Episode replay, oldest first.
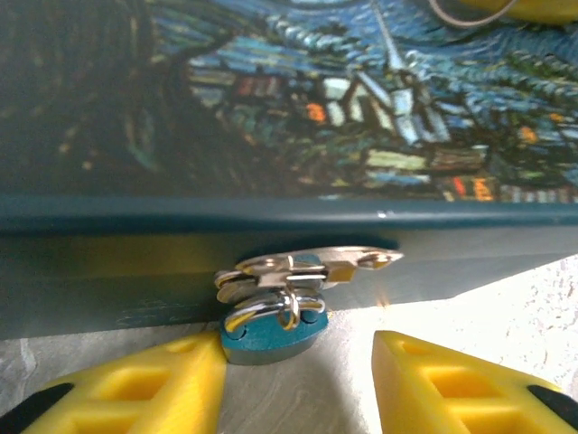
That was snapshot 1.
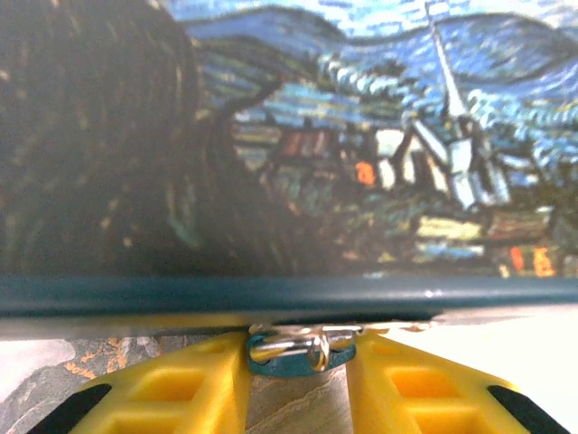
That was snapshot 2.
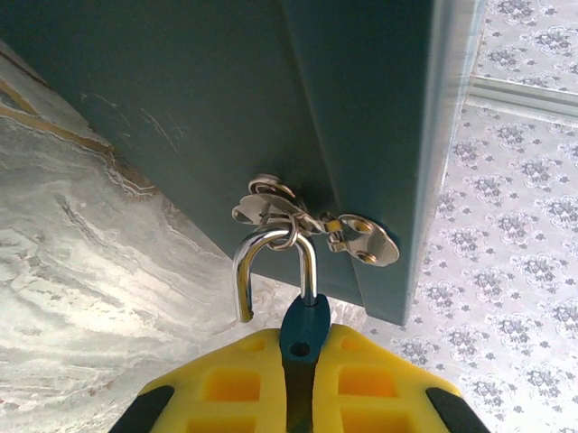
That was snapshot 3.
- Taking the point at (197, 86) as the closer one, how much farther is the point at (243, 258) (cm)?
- 2.3 centimeters
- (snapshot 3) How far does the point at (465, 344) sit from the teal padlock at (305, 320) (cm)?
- 62.5 centimeters
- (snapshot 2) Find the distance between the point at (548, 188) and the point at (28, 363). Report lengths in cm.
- 12.3 centimeters
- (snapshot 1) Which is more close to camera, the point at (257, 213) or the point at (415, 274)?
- The point at (257, 213)
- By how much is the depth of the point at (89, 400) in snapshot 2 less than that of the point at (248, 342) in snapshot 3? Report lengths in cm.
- 2.2 centimeters
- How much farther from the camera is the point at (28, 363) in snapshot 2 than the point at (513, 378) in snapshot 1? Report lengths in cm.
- 2.2 centimeters
